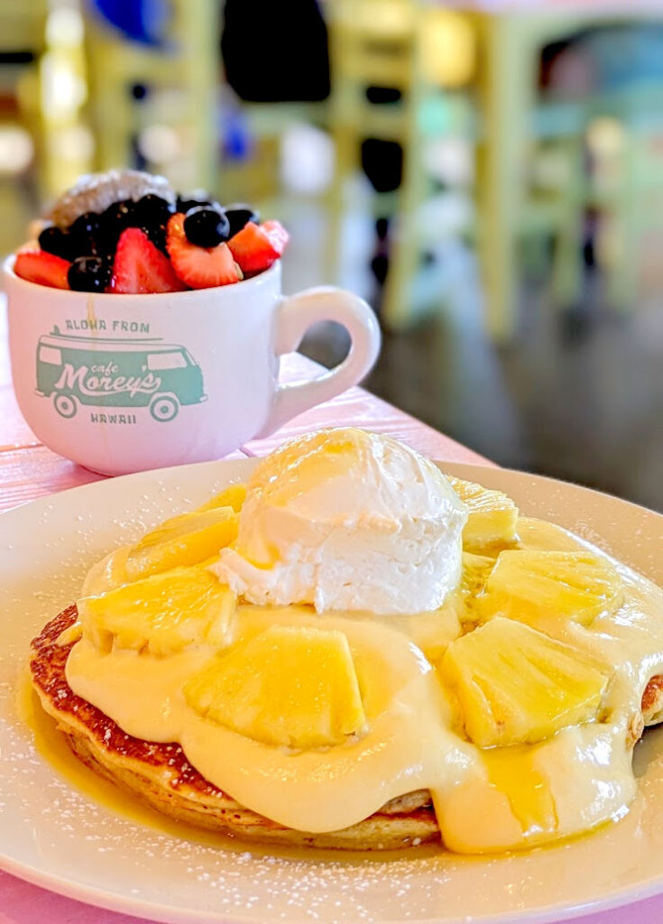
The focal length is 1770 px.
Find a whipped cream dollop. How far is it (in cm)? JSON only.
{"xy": [347, 528], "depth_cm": 45.1}
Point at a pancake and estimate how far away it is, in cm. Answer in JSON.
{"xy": [186, 782], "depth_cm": 42.3}
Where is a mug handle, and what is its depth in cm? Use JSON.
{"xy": [293, 336], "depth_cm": 62.5}
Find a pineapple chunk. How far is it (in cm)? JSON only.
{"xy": [283, 688], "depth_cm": 42.8}
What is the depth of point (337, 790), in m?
0.413
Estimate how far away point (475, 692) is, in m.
0.430
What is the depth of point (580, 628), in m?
0.453
